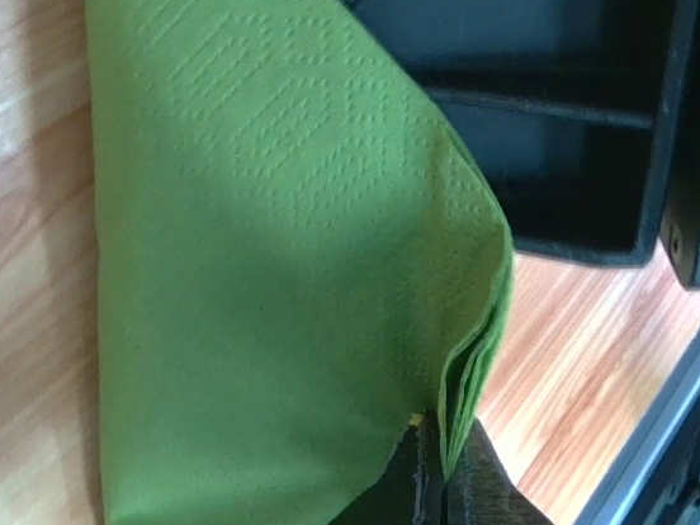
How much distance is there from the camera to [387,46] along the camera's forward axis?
0.123 metres

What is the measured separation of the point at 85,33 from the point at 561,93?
0.245 feet

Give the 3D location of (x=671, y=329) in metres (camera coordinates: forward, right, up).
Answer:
(0.385, 0.157, -0.032)

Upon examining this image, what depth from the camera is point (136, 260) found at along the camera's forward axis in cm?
13.9

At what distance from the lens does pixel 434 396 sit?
5.02 inches

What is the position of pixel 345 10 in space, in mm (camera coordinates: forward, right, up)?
(117, 0, 34)

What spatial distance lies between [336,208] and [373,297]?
0.015m

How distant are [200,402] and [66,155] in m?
0.046

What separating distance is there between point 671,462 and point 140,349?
355mm

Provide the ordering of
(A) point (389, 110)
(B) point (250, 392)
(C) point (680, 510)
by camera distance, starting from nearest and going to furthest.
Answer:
(A) point (389, 110) < (B) point (250, 392) < (C) point (680, 510)

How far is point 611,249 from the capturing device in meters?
0.124

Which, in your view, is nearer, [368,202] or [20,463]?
[368,202]

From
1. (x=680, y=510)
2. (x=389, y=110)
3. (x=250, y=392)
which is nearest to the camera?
(x=389, y=110)

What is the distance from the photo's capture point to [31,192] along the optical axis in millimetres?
137

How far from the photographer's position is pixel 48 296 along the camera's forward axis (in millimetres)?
143

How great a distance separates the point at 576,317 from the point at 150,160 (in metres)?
0.207

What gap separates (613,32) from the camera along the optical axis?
11.8 centimetres

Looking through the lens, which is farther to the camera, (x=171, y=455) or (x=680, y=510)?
(x=680, y=510)

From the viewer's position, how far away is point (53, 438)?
150 mm

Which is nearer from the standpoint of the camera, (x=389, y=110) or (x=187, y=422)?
(x=389, y=110)

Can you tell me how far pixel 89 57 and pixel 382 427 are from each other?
2.96 inches

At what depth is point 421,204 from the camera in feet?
0.399

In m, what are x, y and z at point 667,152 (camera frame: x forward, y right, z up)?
(0.113, 0.045, 0.016)
